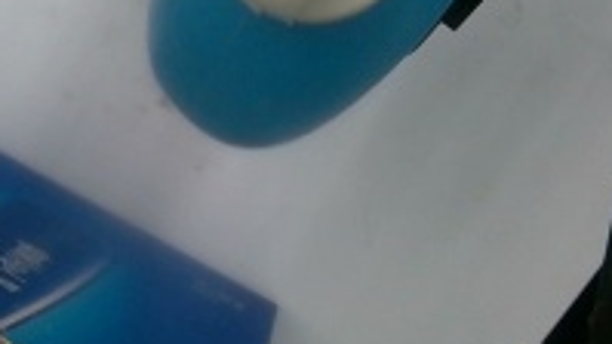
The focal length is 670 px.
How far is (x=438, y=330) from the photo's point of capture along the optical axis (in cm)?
40.6

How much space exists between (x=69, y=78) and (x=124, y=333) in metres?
0.170

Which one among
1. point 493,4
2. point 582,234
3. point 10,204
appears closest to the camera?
point 10,204

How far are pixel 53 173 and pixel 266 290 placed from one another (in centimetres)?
14.8

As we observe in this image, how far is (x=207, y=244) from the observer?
0.399 m

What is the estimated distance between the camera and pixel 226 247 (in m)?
0.399

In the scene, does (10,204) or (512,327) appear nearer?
(10,204)

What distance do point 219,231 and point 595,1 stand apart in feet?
0.780

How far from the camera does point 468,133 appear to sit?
381mm

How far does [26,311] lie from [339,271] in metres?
0.194

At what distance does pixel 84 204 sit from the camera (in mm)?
386

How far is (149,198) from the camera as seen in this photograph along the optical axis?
0.395 m

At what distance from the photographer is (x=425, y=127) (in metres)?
0.381

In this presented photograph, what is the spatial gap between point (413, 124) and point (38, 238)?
0.210 m

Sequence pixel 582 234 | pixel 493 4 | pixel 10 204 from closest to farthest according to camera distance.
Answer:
pixel 10 204 → pixel 493 4 → pixel 582 234

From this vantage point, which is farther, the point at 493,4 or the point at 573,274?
the point at 573,274

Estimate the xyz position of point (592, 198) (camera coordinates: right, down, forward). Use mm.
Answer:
(154, 14, 386)

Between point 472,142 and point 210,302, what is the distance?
0.168 m

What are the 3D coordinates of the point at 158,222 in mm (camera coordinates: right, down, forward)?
(-90, 31, 398)

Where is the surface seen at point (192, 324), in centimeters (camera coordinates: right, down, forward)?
(-5.7, 7.5, 32.5)

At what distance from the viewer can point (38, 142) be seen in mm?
389

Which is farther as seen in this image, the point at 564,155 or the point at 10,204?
the point at 564,155

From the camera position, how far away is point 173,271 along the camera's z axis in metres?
0.369
